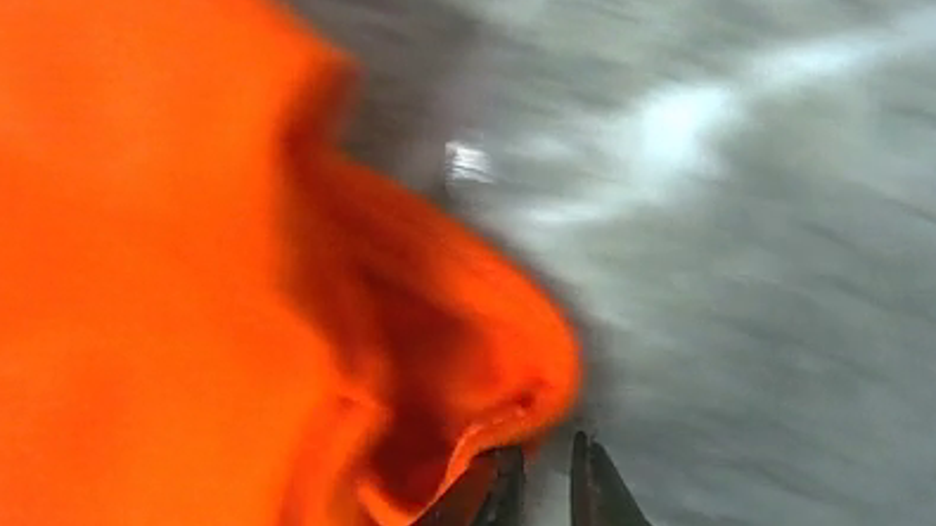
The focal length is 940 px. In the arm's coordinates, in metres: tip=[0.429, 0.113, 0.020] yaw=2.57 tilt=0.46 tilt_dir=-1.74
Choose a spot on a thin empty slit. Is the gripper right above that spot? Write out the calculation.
Thin empty slit: pixel (546, 451)
Where the gripper would land: (551, 445)
Offset right in the image ≈ -0.001 m
Offset up in the image ≈ -0.002 m
Image right, in the arm's axes = (cos(yaw), sin(yaw)) = (cos(2.57), sin(2.57)) = (-0.841, 0.541)
Image up, in the arm's axes = (-sin(yaw), cos(yaw)) = (-0.541, -0.841)
Move = offset right × image right + offset up × image up = -0.001 × (-0.841, 0.541) + (-0.002) × (-0.541, -0.841) = (0.002, 0.001) m
New position = tip + move = (0.429, 0.113) + (0.002, 0.001) = (0.431, 0.114) m
Length of the move = √(0.002² + 0.001²) = 0.002 m
Lined up (within 0.02 m)? 0.002 < 0.02, so yes
